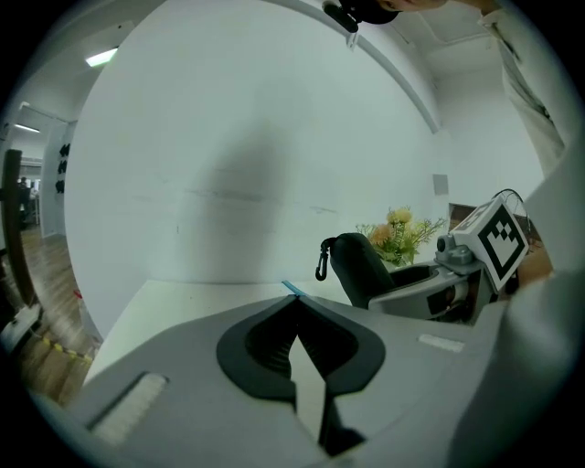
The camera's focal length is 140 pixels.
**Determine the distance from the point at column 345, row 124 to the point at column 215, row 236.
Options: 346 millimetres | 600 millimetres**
600 millimetres

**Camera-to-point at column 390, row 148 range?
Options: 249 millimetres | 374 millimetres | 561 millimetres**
561 millimetres

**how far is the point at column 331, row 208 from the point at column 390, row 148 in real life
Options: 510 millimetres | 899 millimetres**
510 millimetres

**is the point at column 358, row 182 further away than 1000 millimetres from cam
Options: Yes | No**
No

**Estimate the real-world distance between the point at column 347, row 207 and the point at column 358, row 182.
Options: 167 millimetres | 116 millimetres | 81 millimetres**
116 millimetres

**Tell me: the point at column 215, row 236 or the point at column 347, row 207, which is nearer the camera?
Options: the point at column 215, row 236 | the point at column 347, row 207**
the point at column 215, row 236

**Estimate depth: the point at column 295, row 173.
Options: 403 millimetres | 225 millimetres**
403 millimetres

